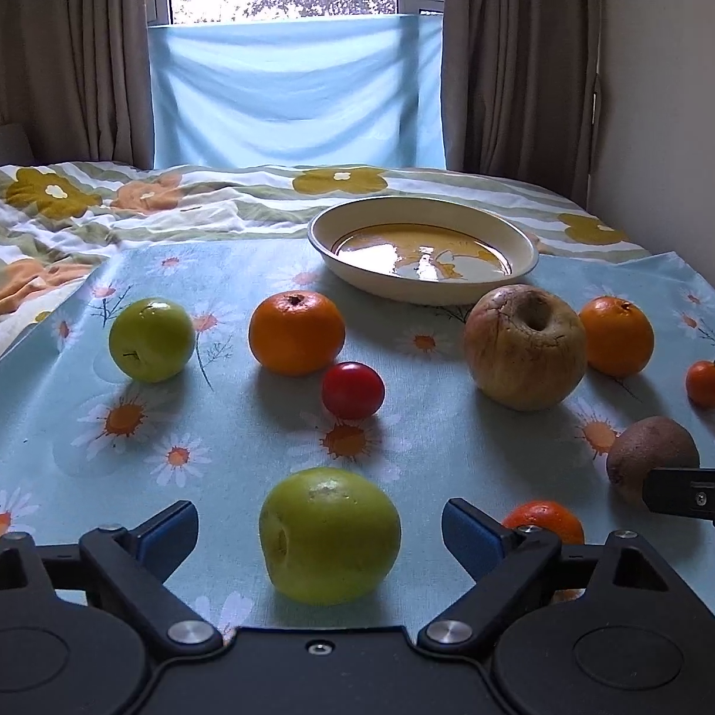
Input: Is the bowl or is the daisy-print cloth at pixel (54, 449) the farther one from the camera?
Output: The bowl.
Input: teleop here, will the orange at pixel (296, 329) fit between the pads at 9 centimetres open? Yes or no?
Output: Yes.
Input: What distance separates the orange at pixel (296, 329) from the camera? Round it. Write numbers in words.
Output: Twenty-four centimetres.
